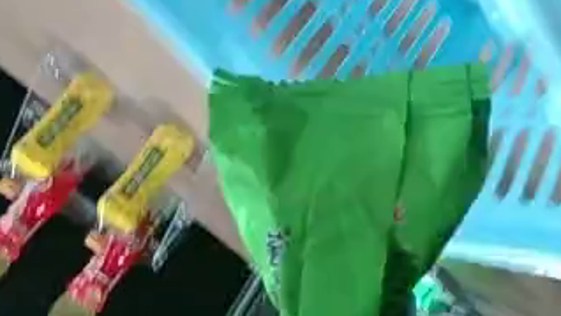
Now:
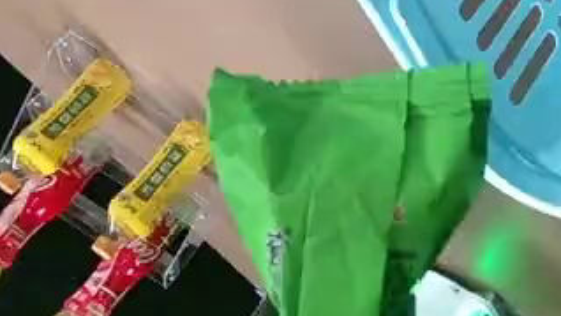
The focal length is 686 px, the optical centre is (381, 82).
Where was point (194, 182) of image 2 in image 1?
[174, 179]
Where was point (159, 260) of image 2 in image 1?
[147, 248]
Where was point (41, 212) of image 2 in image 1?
[40, 210]
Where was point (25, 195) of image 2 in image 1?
[26, 195]
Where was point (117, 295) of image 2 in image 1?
[111, 280]
